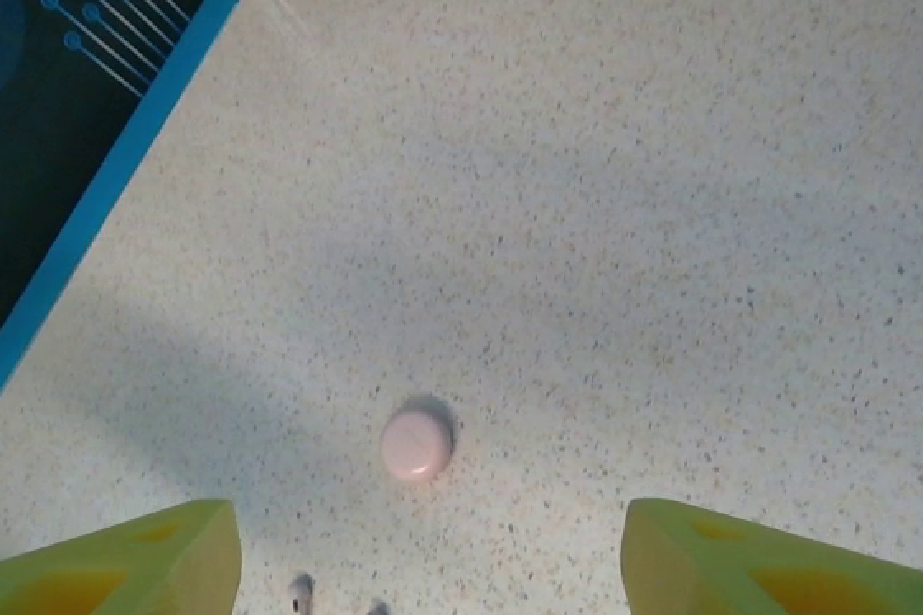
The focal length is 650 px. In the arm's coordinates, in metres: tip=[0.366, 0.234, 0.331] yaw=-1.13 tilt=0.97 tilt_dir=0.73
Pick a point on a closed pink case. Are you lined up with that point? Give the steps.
Closed pink case: pixel (417, 442)
Going straight down, the gripper lands at: (646, 582)
Error right in the image ≈ -0.129 m
Error up in the image ≈ 0.087 m
Image right, in the arm's axes = (cos(yaw), sin(yaw)) = (cos(-1.13), sin(-1.13)) = (0.427, -0.904)
Image up, in the arm's axes = (-sin(yaw), cos(yaw)) = (0.904, 0.427)
Move = error right × image right + error up × image up = -0.129 × (0.427, -0.904) + 0.087 × (0.904, 0.427) = (0.024, 0.154) m
New position = tip + move = (0.366, 0.234) + (0.024, 0.154) = (0.390, 0.388) m
Length of the move = √(0.024² + 0.154²) = 0.156 m
Lined up (within 0.02 m)? 0.156 ≥ 0.02, so no
